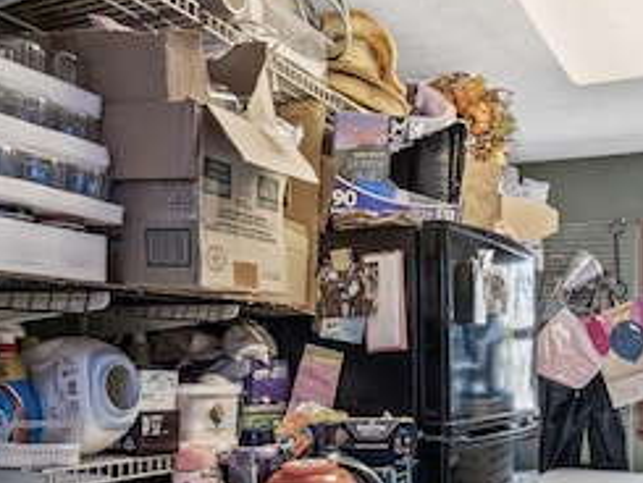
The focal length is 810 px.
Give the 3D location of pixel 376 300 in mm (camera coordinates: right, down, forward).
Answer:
(134, 141, 1902)

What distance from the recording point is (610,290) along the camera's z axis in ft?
12.2

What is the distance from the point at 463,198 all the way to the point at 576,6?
1.93 feet

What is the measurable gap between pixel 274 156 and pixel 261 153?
0.13 ft

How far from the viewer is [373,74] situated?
83.4 inches

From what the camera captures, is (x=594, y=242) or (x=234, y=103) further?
(x=594, y=242)

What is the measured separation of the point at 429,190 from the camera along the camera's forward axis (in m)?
2.14

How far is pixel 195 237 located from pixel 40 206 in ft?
0.77

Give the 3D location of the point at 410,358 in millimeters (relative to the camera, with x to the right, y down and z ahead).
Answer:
(210, 272, 1860)

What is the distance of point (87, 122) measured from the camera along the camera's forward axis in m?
1.37

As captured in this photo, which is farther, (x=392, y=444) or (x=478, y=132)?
(x=478, y=132)

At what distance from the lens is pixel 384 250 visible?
1.92 metres

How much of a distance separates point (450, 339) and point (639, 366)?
204 cm

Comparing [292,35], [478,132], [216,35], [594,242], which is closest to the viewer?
[216,35]

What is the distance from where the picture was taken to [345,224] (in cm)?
197

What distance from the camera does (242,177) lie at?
148 cm

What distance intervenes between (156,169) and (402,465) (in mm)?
809

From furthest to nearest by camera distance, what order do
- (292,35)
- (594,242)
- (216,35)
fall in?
(594,242) > (292,35) > (216,35)

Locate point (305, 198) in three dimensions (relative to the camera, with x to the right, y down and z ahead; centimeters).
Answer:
(-3, -9, 187)

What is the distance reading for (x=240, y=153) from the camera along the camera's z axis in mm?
1384

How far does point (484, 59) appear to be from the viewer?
267cm

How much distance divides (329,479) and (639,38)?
4.56ft
